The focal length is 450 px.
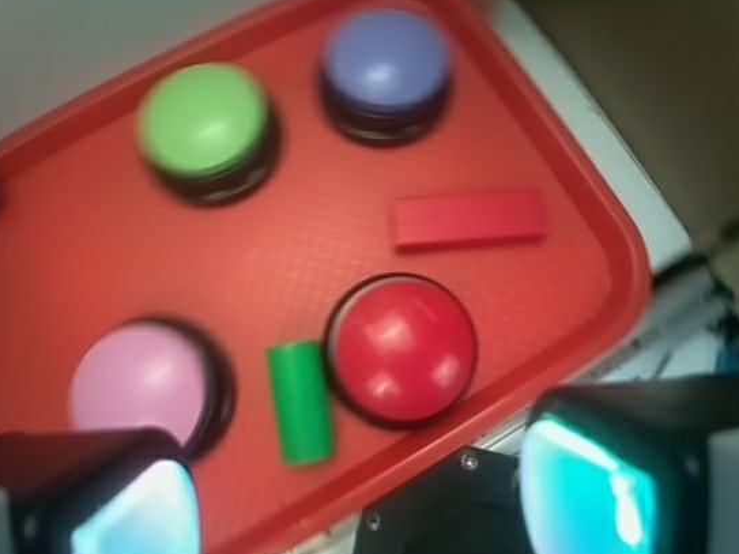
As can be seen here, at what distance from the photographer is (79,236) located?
0.275 metres

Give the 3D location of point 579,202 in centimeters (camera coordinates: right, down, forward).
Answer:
(13.3, -4.8, 28.4)

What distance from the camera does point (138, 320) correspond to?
0.862 feet

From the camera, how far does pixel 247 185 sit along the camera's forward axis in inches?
10.87

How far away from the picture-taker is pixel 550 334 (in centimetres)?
27.0

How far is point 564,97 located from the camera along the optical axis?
31.5 cm

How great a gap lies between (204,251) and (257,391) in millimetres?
92

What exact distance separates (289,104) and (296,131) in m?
0.021

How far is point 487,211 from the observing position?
0.272m

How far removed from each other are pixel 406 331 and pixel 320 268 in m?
0.072

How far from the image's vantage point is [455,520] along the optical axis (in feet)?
0.730

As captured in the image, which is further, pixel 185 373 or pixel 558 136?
pixel 558 136

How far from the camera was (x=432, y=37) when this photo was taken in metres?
0.271

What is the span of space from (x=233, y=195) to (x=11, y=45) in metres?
0.158

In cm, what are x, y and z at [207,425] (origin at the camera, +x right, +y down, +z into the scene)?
(-8.6, 7.8, 23.1)

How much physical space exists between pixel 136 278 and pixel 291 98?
153 millimetres

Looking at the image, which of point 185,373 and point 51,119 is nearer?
point 185,373

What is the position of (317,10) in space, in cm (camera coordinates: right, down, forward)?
(-3.6, -18.5, 31.1)

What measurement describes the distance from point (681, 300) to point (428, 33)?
225 millimetres

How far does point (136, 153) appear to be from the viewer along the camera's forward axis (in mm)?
289
